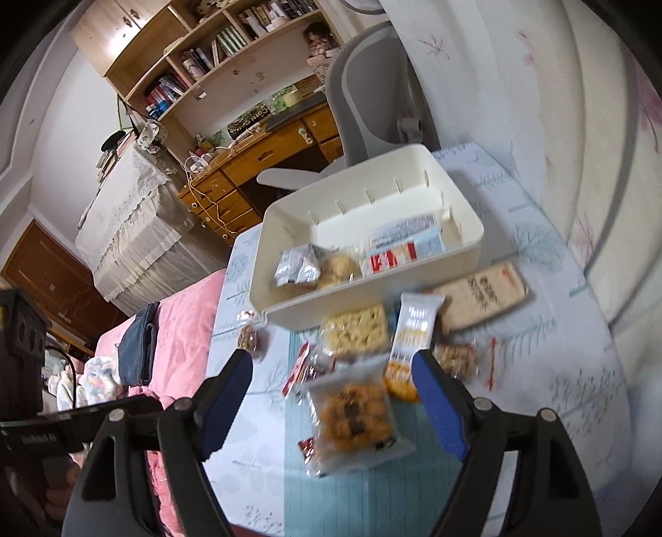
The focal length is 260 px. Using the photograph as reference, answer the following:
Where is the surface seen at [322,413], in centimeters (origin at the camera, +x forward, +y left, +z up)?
(24.7, 0.9, -13.9)

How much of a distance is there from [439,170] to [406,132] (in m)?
0.374

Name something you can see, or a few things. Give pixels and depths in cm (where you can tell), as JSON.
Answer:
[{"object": "cream tray", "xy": [290, 314], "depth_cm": 33.0}, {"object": "grey chair", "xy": [372, 83], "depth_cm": 44.2}, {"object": "beige flat packet", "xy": [480, 295], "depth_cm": 26.0}, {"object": "clear wrapper", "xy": [356, 413]}]

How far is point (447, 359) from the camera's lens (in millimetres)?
241

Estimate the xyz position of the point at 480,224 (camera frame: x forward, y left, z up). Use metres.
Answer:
(0.236, -0.163, 0.065)

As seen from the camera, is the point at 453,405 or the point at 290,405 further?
the point at 290,405

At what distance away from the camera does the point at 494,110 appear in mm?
304

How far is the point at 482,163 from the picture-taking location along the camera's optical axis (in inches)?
15.83

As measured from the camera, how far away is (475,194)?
37.4 centimetres

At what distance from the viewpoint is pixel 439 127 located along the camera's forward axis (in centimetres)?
46.9

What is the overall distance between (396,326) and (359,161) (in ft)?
1.496

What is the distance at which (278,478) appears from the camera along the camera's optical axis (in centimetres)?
26.9

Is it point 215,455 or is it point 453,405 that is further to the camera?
point 215,455

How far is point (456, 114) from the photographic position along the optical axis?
405 mm

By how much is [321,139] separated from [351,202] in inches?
30.79

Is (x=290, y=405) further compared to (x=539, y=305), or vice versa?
(x=290, y=405)

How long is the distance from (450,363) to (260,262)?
31.0 cm

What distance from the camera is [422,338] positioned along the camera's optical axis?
0.852 feet
